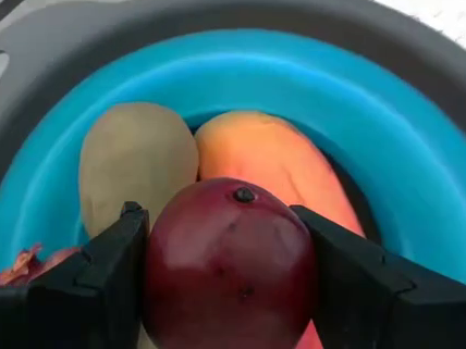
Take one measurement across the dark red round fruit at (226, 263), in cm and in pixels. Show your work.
Physical span ≈ 3.9 cm
Edge pixels: (146, 263), (315, 263)
Apparent span = 315 - 146 = 169 px
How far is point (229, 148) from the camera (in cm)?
14.4
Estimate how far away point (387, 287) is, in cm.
6.0
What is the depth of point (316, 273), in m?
0.082
